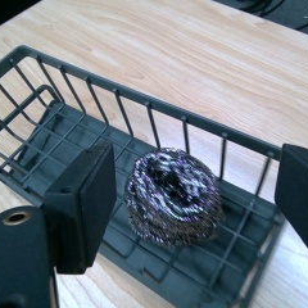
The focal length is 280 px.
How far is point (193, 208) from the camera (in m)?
0.139
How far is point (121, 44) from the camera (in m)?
0.372
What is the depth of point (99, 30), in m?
0.395
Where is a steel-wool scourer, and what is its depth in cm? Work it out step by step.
Location: (175, 193)
Opposite edges: (173, 148), (173, 245)
Size in the image = 245 - 148 = 97 px
Actual size ≈ 5.4 cm
Depth = focal length * actual size / size in the image = 280 * 5.4 / 97 = 15.6 cm
